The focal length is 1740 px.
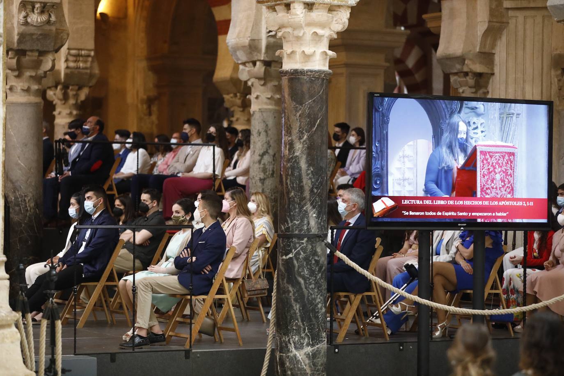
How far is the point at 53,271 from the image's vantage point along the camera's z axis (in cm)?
976

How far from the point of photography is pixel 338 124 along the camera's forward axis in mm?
20159

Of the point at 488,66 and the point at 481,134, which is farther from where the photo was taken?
the point at 488,66

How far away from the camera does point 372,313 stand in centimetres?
1584

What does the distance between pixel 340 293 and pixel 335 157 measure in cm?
669

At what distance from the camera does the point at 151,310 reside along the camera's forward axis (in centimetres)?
1314

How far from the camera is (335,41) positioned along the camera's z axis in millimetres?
22624

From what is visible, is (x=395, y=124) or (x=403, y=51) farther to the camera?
(x=403, y=51)

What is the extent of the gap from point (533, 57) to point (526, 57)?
0.09 metres

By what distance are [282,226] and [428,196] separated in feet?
3.30

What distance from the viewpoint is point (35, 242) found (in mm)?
18184

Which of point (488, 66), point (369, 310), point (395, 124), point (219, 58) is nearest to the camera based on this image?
point (395, 124)

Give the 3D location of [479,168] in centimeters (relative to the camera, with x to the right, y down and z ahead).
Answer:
(133, -13, 1177)

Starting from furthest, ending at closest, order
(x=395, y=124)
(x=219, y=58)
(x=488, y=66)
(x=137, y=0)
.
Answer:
(x=137, y=0), (x=219, y=58), (x=488, y=66), (x=395, y=124)

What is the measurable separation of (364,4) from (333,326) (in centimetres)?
849

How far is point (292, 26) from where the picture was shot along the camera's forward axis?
1163 cm

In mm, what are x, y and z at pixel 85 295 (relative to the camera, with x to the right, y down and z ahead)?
(-1820, 996, 16077)

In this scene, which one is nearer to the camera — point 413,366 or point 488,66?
point 413,366

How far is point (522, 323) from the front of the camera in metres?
14.2

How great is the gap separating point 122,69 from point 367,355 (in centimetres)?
1868

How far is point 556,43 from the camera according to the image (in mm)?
17309

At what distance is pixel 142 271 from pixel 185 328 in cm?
99

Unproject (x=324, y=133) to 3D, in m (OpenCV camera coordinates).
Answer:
(0.29, -0.37, 11.70)
